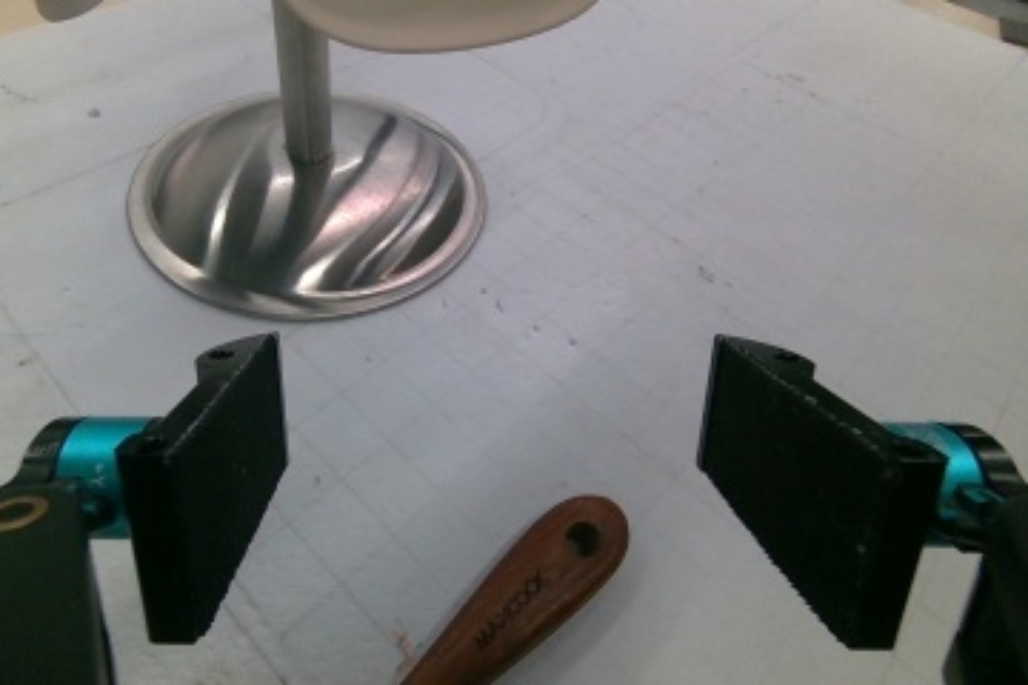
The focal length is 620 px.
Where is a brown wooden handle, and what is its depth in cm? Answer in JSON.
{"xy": [521, 592], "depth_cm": 15.9}
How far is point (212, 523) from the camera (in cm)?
7.8
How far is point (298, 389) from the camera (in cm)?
20.5
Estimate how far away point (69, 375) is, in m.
0.20
